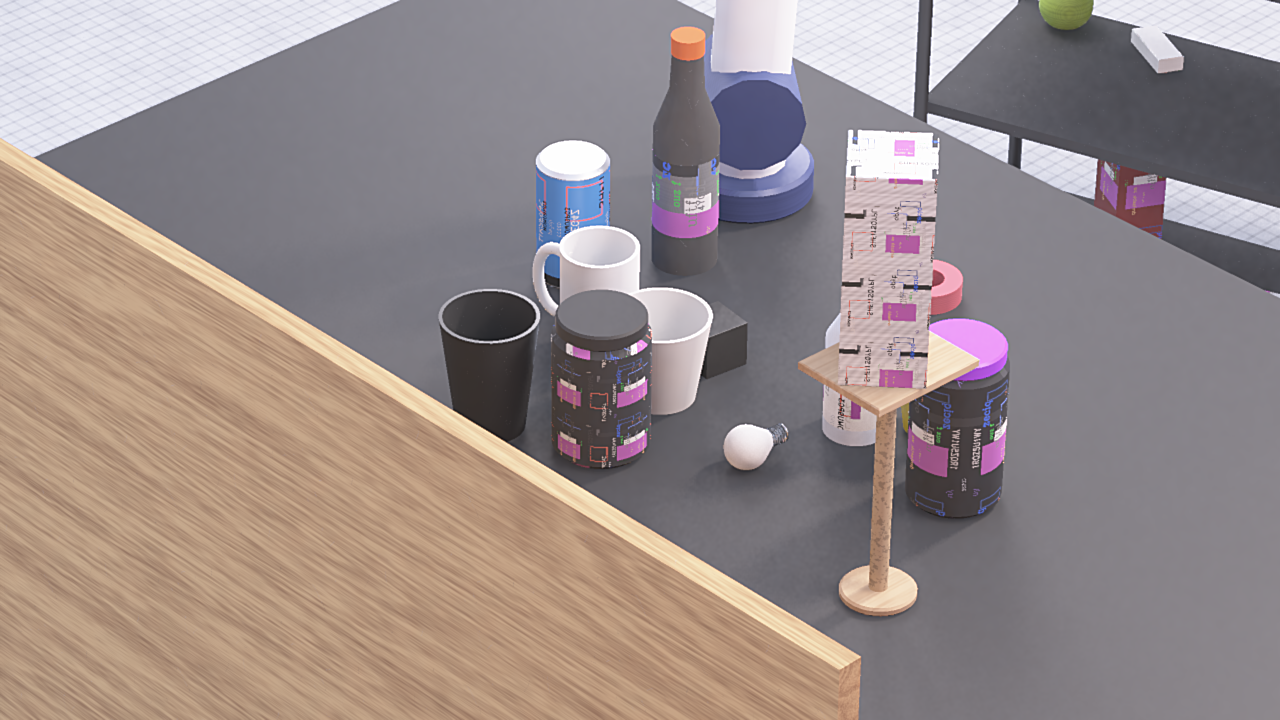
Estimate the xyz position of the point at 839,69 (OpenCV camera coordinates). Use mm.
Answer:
(265, -386, 5719)

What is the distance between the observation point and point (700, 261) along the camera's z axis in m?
3.89

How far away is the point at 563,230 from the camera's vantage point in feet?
12.57

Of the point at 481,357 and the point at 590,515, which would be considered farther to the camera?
the point at 481,357

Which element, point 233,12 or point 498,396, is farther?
point 233,12

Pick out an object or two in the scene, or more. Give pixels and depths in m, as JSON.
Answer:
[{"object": "jar", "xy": [961, 429], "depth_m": 3.520}, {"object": "bulb", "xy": [752, 444], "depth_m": 3.610}]

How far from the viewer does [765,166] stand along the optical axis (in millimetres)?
3948

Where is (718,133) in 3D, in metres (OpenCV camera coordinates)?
(0.070, -0.202, 3.837)

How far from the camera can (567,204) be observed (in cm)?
381.7

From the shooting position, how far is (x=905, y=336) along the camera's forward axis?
10.835 ft

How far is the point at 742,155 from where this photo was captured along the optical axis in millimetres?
3939

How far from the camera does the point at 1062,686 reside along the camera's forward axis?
3384 mm

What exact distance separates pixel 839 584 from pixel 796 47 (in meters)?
2.36

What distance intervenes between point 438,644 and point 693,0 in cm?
289.3

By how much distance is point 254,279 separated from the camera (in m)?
3.88

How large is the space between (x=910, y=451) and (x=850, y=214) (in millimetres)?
375

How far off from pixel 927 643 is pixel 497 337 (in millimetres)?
496

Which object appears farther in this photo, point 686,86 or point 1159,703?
point 686,86
